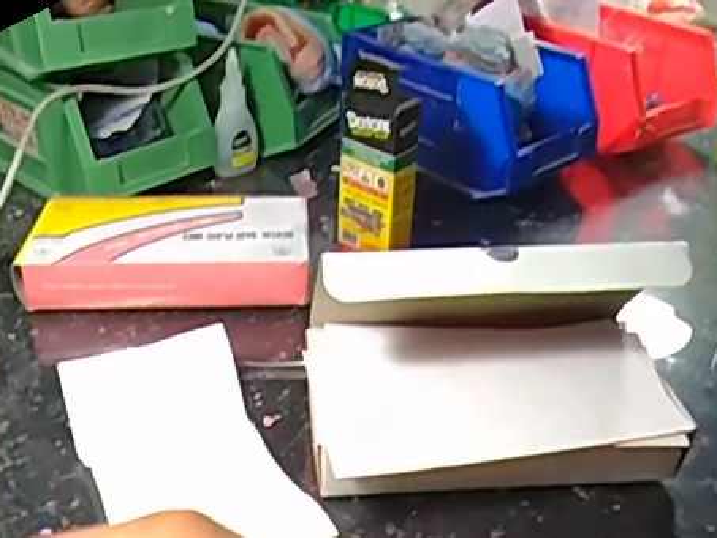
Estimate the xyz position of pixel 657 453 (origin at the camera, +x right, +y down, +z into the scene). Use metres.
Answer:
(0.118, 0.073, 0.351)

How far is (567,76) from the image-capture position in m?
0.621

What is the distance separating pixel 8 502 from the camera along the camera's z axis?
351 millimetres

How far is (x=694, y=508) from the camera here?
14.40 inches

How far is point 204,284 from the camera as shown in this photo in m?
0.467

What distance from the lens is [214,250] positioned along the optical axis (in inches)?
18.73

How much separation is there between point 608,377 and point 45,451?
0.245m

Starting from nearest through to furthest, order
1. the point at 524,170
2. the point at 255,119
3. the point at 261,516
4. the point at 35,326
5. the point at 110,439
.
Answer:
1. the point at 261,516
2. the point at 110,439
3. the point at 35,326
4. the point at 524,170
5. the point at 255,119

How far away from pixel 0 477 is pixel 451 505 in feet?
0.614

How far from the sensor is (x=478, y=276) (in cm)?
34.7

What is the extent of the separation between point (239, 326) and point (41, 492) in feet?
0.484

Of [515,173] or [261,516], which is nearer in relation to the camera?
[261,516]

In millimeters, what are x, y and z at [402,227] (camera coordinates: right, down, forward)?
(26, -25, 517)

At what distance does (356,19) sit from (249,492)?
1.548 feet

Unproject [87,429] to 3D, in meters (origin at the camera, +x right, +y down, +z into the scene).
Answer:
(-0.117, 0.069, 0.378)

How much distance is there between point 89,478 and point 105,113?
31.3 cm

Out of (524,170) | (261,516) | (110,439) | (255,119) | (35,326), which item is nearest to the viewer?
(261,516)

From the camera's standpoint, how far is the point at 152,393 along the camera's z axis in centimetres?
39.4

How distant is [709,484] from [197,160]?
375 mm

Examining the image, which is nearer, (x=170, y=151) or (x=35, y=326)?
(x=35, y=326)

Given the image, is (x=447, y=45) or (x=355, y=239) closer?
(x=355, y=239)

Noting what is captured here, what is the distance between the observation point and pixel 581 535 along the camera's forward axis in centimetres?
34.9

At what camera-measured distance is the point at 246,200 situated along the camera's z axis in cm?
52.6
